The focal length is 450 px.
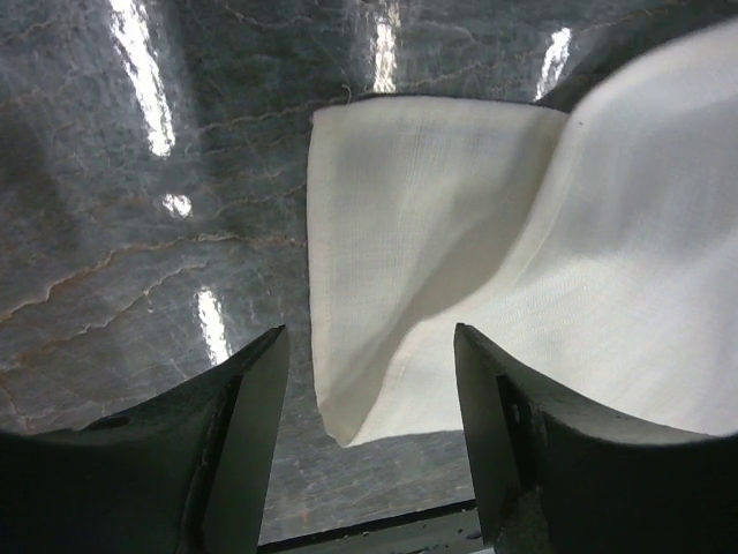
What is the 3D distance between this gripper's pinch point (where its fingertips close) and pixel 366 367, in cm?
8.8

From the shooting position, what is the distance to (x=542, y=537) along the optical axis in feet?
0.246

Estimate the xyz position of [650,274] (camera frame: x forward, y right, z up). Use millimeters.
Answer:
(180, 111, 2)

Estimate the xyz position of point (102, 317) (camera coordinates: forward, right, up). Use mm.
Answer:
(174, -106, -15)

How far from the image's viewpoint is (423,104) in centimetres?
14.7

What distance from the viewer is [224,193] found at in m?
0.152

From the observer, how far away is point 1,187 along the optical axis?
134mm

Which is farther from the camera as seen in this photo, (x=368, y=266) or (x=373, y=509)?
(x=373, y=509)

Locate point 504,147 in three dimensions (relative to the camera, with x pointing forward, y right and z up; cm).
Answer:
(16.4, 4.7, 4.8)

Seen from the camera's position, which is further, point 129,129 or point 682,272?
point 682,272

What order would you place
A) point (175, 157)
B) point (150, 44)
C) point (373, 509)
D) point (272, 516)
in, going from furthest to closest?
point (373, 509)
point (272, 516)
point (175, 157)
point (150, 44)

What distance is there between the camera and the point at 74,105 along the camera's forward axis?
4.90 inches

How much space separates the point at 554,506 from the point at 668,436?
2.0 cm

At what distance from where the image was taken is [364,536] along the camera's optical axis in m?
0.390

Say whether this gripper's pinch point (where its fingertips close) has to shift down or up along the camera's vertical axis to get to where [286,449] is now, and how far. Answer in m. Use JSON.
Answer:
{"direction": "down", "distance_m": 0.083}

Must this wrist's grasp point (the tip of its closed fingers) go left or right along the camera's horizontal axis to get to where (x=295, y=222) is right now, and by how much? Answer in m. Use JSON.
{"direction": "left", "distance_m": 0.028}

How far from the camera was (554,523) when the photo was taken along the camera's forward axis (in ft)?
0.227

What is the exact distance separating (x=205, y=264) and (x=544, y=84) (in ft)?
0.448

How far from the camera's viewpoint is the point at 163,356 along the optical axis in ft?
0.641

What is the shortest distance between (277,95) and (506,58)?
0.241 feet

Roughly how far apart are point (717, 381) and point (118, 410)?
29.2 cm

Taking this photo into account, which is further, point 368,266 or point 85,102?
point 368,266

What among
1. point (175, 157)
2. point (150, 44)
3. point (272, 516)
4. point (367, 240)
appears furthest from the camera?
point (272, 516)

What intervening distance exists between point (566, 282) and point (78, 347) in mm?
197

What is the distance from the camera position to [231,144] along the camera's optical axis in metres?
0.142

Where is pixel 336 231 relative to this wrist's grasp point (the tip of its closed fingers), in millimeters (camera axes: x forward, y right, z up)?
(23, -13, 37)

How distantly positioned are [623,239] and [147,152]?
169 mm
